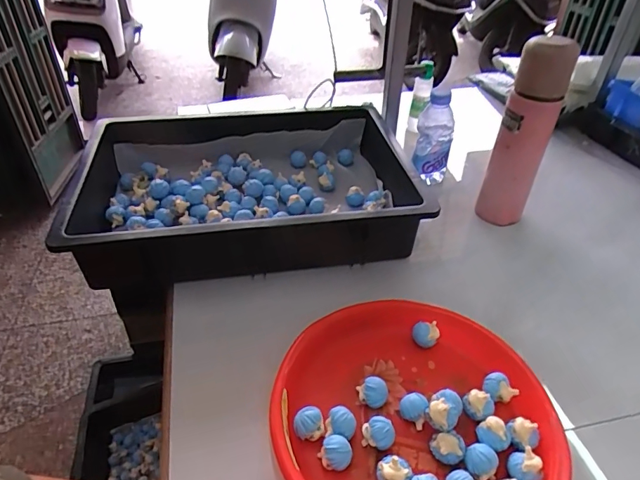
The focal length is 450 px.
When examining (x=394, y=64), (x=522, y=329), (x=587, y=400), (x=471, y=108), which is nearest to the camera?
(x=587, y=400)

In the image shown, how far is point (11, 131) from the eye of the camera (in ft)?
5.109

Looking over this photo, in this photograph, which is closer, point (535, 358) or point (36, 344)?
point (535, 358)

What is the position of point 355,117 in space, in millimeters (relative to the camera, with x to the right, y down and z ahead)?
(58, -202, 744)

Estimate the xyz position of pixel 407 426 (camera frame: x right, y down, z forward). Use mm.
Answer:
(82, 176, 430)

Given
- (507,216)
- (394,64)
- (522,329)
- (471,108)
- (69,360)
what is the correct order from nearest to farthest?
(522,329)
(507,216)
(394,64)
(471,108)
(69,360)

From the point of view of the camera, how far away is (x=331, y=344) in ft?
1.593

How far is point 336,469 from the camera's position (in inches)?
15.32

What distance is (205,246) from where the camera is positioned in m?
0.644

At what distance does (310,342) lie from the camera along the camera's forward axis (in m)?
0.476

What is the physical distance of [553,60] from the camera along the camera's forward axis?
0.526 meters

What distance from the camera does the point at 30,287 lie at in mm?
1491

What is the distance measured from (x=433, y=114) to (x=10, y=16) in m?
1.433

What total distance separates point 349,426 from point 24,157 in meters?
1.708

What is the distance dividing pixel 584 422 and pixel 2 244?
1827 millimetres

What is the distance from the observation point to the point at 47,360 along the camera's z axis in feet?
4.252

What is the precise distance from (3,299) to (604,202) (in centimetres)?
166.4

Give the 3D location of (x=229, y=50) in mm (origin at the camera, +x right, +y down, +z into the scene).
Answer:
(-471, -985, 2323)

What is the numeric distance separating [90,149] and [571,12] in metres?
2.432

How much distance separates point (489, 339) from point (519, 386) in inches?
2.06

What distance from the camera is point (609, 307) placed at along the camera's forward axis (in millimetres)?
549

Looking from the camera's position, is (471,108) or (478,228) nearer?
(478,228)

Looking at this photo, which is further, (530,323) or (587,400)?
(530,323)
